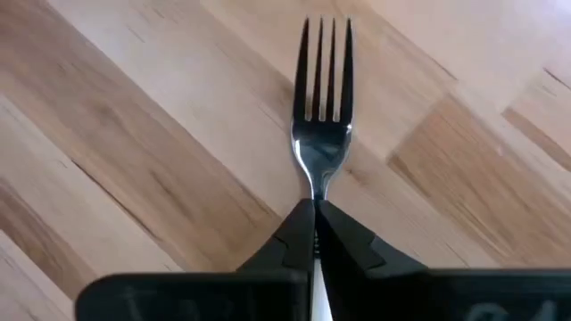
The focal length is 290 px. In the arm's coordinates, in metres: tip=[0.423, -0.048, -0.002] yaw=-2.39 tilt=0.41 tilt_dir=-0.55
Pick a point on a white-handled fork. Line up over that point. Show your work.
White-handled fork: pixel (323, 134)
Spot straight below the gripper: (319, 207)
Offset right in the picture ≈ 0.003 m
Offset up in the picture ≈ 0.029 m
Picture right, in the arm's axes = (cos(yaw), sin(yaw)) = (cos(-2.39), sin(-2.39)) = (-0.731, -0.683)
Picture up, in the arm's axes = (-sin(yaw), cos(yaw)) = (0.683, -0.731)
Move = offset right × picture right + offset up × picture up = 0.003 × (-0.731, -0.683) + 0.029 × (0.683, -0.731) = (0.018, -0.023) m
Target = tip + move = (0.423, -0.048) + (0.018, -0.023) = (0.441, -0.071) m
Distance to move = √(0.018² + (-0.023)²) = 0.029 m
Lined up already (within 0.02 m)? 0.029 ≥ 0.02, so no
